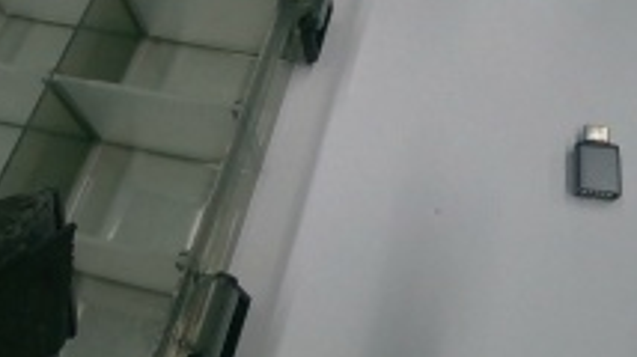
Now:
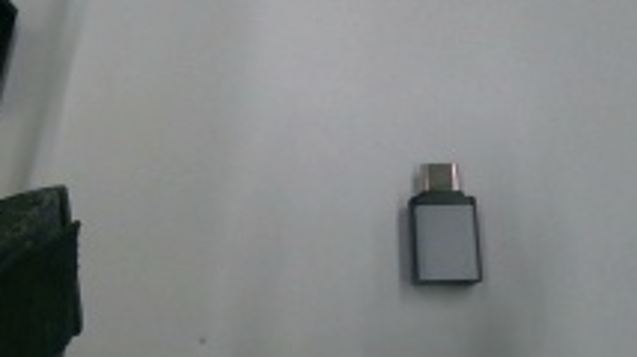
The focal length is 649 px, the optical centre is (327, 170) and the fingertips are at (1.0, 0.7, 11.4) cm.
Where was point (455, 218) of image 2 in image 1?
[605, 156]
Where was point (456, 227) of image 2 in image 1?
[606, 162]
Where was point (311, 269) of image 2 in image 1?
[508, 179]
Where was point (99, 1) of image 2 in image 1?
[380, 9]
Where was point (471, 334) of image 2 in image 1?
[612, 230]
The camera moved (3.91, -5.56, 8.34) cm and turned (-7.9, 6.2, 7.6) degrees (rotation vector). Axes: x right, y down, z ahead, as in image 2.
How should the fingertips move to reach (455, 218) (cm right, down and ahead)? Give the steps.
Match in image 1: (605, 156)
Lens distortion: small
Corrected for the turn = (605, 156) rotated by (7.9, -6.2, -7.6) degrees = (519, 37)
Disparity in y = 37 - 218 = -181 px
Pixels from centre = 37 - 170 = -133 px
Depth = (focal length · move down - pixels from centre · move ahead) / disparity = (649 · (-5.56) - (-133) · 8.34) / (-181) = (-3608.44 - (-1109.22)) / (-181) = -2499.22 / (-181) = 13.8 cm
Right of the camera = (x - centre x) · depth / focal length = (455 - 327) · 13.8 / 649 = 2.7 cm
Down from the camera = (y - centre y) · depth / focal length = (218 - 170) · 13.8 / 649 = 1.0 cm
From the fingertips = (right, down, depth) - fingertips = (2.7, 1.0, 13.8) - (1.0, 0.7, 11.4) = (1.7, 0.3, 2.4) cm
Between the fingers? no
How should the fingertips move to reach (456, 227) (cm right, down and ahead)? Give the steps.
Match in image 1: (606, 162)
Lens distortion: small
Corrected for the turn = (606, 162) rotated by (7.9, -6.2, -7.6) degrees = (520, 42)
Disparity in y = 42 - 227 = -185 px
Pixels from centre = 42 - 170 = -128 px
Depth = (focal length · move down - pixels from centre · move ahead) / disparity = (649 · (-5.56) - (-128) · 8.34) / (-185) = (-3608.44 - (-1067.52)) / (-185) = -2540.92 / (-185) = 13.7 cm
Right of the camera = (x - centre x) · depth / focal length = (456 - 327) · 13.7 / 649 = 2.7 cm
Down from the camera = (y - centre y) · depth / focal length = (227 - 170) · 13.7 / 649 = 1.2 cm
From the fingertips = (right, down, depth) - fingertips = (2.7, 1.2, 13.7) - (1.0, 0.7, 11.4) = (1.7, 0.5, 2.3) cm
Between the fingers? no
